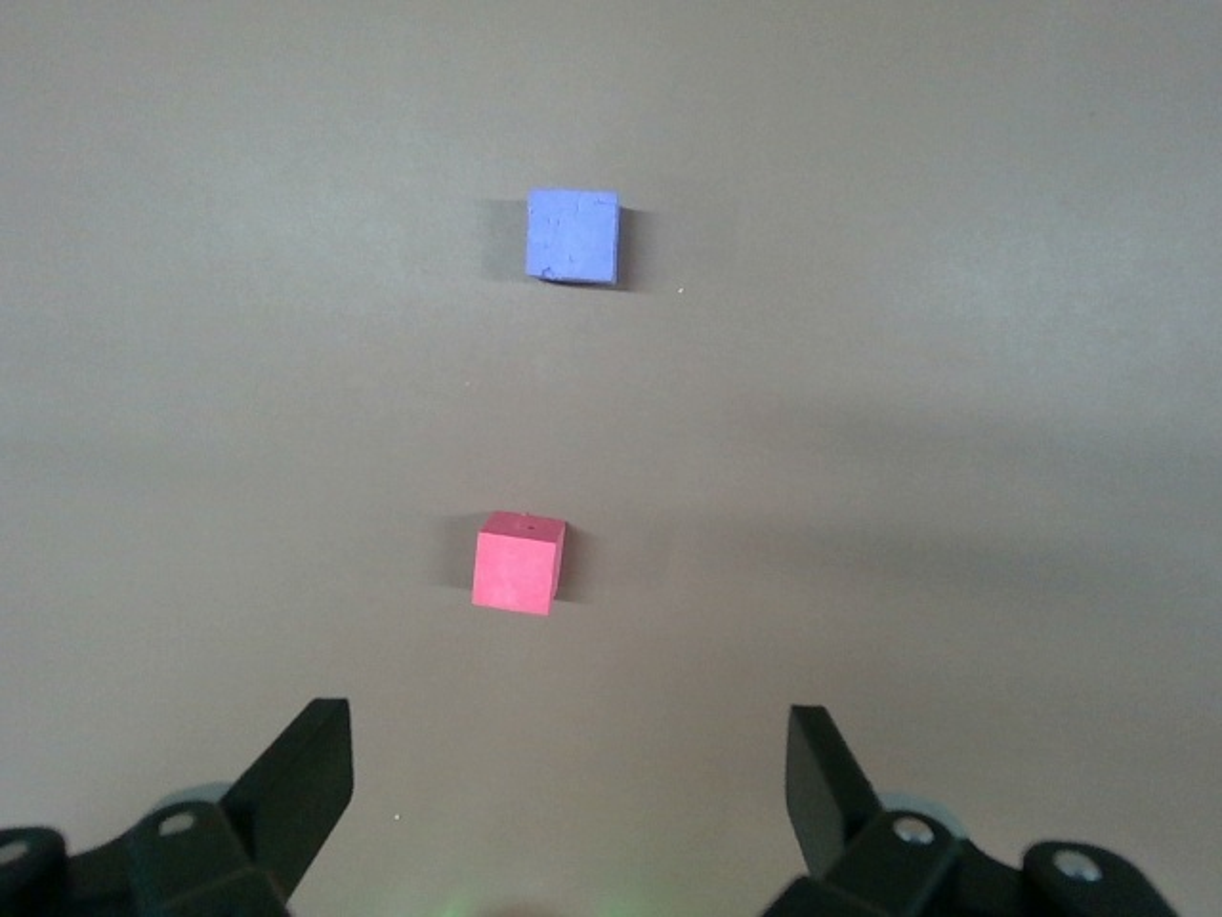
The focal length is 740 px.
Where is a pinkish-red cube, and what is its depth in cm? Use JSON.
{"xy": [516, 562], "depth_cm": 55.9}
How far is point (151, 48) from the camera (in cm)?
54.8
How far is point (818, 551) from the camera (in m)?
0.606
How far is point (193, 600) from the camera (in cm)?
63.7
